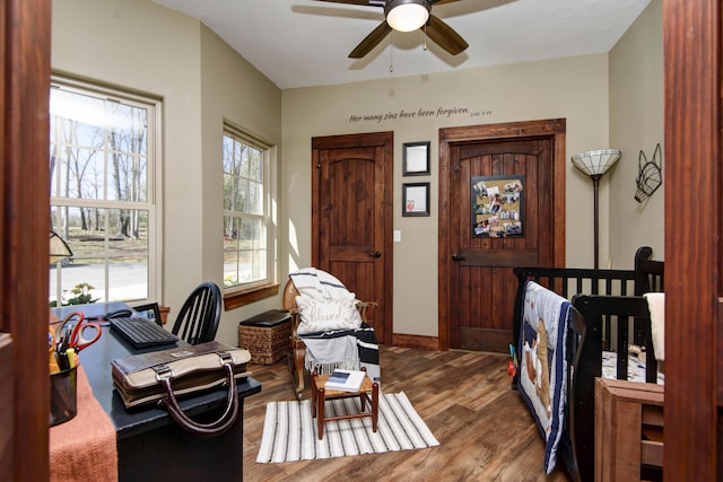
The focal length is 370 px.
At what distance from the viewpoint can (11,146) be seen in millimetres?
296

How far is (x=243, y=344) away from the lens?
129 inches

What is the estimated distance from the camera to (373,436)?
6.70ft

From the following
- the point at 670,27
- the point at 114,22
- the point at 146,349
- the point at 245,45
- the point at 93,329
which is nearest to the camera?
the point at 670,27

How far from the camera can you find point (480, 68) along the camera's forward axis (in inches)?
140

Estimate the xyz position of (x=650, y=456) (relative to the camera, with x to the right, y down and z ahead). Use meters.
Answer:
(0.66, 0.50, 0.85)

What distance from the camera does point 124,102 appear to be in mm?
2613

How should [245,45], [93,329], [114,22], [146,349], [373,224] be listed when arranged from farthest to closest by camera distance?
[373,224] → [245,45] → [114,22] → [93,329] → [146,349]

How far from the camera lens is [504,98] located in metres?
3.50

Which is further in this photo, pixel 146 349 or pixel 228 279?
pixel 228 279

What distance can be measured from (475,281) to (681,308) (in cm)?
341

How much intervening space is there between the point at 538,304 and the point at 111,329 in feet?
6.74

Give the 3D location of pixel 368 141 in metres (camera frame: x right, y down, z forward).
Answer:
(0.08, -1.03, 3.86)

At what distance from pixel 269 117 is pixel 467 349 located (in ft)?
10.2

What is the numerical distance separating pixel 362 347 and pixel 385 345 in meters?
1.32

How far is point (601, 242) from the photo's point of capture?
3.28m

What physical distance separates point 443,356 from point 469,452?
159cm

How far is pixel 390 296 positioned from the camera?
381 centimetres

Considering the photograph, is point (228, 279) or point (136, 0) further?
point (228, 279)

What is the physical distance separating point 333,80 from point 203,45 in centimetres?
139

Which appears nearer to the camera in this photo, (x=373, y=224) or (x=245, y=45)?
(x=245, y=45)

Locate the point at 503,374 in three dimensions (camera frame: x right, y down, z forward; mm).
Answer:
(1163, 1093, 3043)

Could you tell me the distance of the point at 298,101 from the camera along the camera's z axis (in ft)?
13.4
